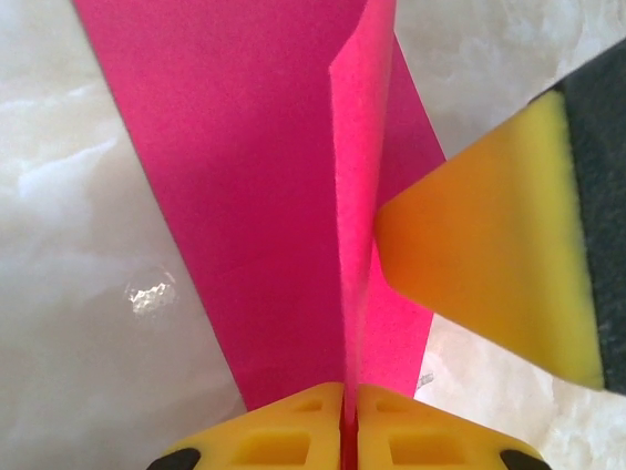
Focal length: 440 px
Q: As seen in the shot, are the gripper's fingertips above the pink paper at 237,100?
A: Nope.
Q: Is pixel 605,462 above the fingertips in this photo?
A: Nope.
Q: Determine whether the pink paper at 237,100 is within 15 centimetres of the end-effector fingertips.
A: Yep.
